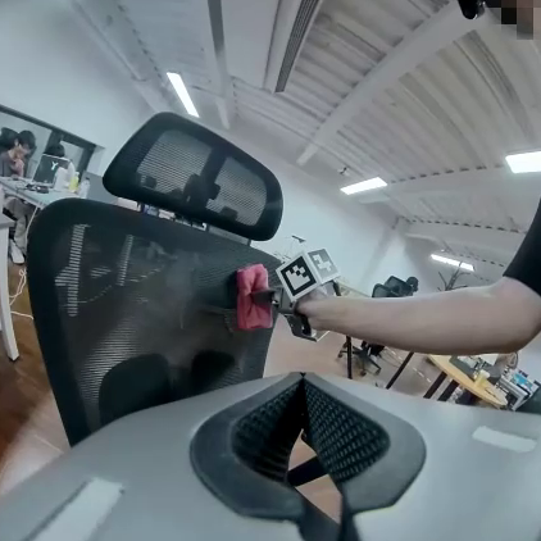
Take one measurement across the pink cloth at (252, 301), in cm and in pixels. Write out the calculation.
Actual size ≈ 13.0 cm
Opposite edges: (248, 266), (256, 329)
Size in pixels = √((256 - 248)² + (329 - 266)²) = 64 px
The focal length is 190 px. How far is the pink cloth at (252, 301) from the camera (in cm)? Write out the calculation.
Depth = focal length · actual size / size in pixels = 190 · 13.0 / 64 = 38.6 cm
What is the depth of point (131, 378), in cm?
22.7
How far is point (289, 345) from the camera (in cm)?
217.2
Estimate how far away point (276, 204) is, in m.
0.374
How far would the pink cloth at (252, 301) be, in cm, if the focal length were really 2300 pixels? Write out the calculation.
Depth = focal length · actual size / size in pixels = 2300 · 13.0 / 64 = 467.2 cm
